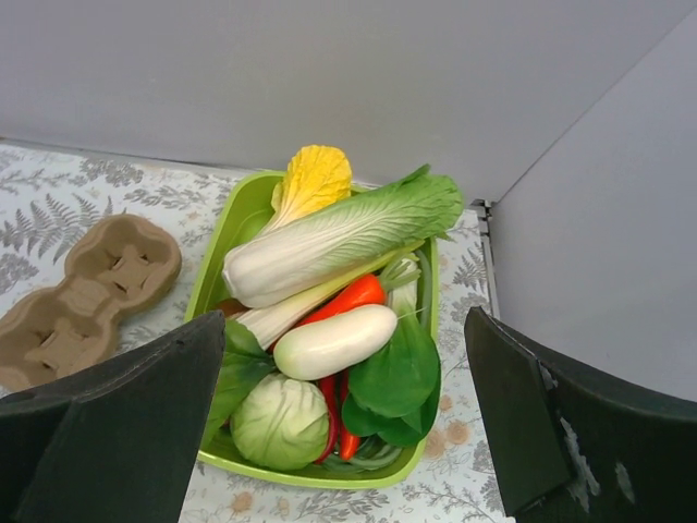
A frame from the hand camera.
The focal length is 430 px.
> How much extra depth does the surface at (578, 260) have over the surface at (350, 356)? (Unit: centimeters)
11.2 cm.
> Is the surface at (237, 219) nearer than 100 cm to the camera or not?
Yep.
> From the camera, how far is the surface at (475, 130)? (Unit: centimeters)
58.6 cm.
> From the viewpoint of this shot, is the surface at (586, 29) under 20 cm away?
Nope.
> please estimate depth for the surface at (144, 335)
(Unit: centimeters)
51.0 cm.
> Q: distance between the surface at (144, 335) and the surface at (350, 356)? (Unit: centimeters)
26.1 cm.
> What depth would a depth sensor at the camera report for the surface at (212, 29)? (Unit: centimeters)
45.2 cm.
